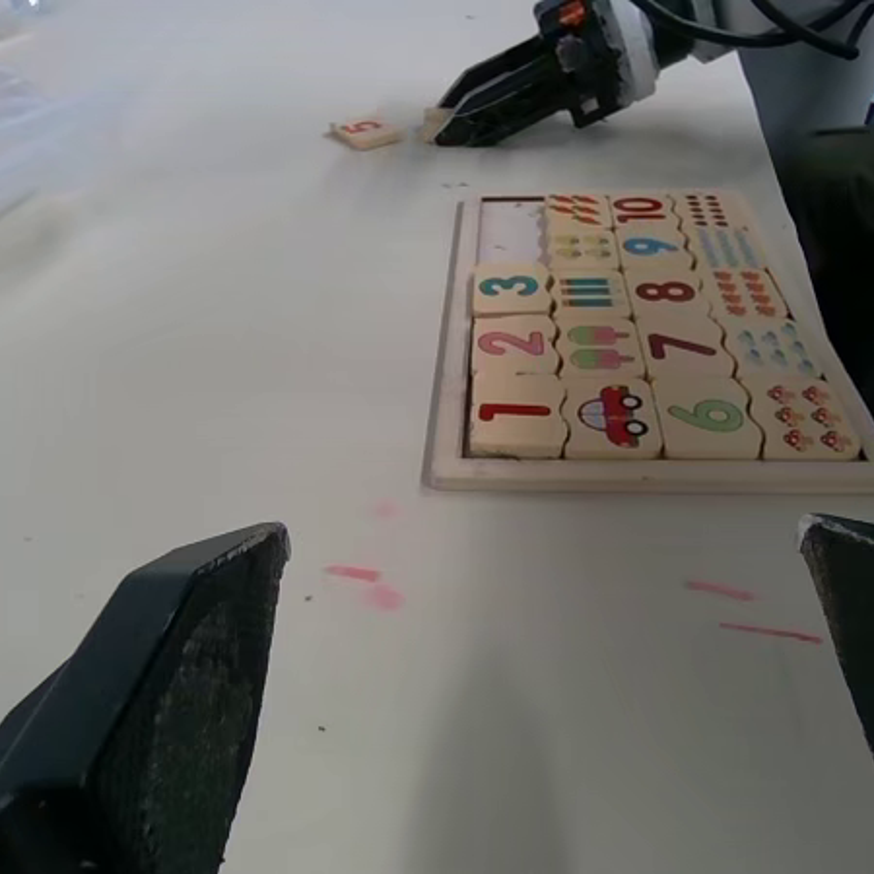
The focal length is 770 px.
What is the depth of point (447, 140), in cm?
41.1
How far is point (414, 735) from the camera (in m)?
0.15
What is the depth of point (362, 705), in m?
0.16
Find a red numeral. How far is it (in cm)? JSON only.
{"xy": [488, 408], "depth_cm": 22.8}
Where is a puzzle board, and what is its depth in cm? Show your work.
Position in the image: (626, 350)
Edge pixels: (441, 340), (826, 340)
Apparent size = 826 - 441 = 385 px
True size ≈ 13.1 cm
Depth = focal length · true size / apparent size = 770 · 13.1 / 385 = 26.2 cm
